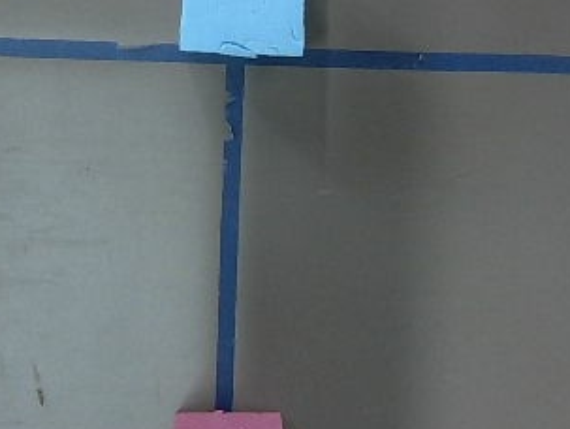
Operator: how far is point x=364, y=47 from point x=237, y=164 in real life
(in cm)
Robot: Straight line: 9.4 cm.
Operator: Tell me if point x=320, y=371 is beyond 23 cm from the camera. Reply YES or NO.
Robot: YES.
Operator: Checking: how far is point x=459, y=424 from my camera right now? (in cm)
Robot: I'd say 51.6 cm.
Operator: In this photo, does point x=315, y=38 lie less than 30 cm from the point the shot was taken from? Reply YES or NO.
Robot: NO.
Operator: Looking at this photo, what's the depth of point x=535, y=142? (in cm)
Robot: Depth: 49.0 cm.
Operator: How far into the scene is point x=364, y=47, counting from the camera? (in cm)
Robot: Roughly 47.3 cm.
